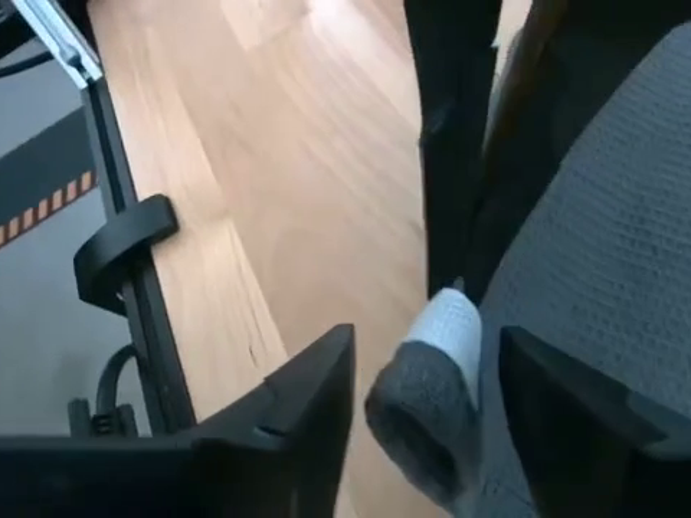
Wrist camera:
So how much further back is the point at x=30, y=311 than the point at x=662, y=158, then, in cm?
~149.4 centimeters

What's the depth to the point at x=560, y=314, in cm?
~15.2 centimeters

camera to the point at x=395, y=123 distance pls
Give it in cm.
~21.8 centimeters

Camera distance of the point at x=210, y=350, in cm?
~20.2 centimeters

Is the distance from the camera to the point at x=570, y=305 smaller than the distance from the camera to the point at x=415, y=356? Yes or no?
no

